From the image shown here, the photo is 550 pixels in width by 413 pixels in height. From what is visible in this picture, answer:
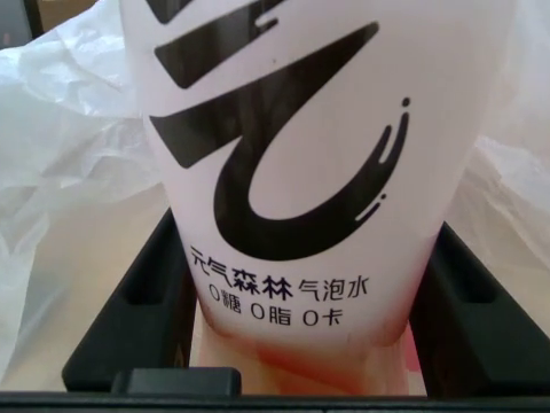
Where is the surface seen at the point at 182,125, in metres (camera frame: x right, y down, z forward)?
(-0.015, -0.013, 0.060)

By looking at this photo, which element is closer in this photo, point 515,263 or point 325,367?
point 325,367

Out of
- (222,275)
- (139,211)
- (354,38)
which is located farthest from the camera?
(139,211)

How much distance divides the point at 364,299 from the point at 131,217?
14.1 cm

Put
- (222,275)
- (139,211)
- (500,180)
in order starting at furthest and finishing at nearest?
1. (139,211)
2. (500,180)
3. (222,275)

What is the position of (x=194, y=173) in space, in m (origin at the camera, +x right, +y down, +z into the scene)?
(-0.014, -0.006, 0.064)

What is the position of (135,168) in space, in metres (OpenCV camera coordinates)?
(-0.062, -0.017, 0.165)

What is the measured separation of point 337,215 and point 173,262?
0.146ft

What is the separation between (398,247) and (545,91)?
88 millimetres

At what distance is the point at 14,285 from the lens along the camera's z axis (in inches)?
5.37

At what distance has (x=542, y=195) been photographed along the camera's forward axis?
14.3 cm

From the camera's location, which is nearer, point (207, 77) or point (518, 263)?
point (207, 77)

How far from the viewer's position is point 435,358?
0.084 meters

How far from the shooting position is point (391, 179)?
61mm

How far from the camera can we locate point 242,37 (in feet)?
0.162

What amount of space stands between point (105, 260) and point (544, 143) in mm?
193

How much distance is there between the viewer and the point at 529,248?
171 millimetres

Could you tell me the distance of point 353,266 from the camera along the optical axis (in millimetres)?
69

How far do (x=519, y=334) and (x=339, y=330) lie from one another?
34 millimetres

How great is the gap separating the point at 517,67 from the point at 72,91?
147mm

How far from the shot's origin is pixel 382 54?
0.050 m

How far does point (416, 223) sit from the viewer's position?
0.069 meters
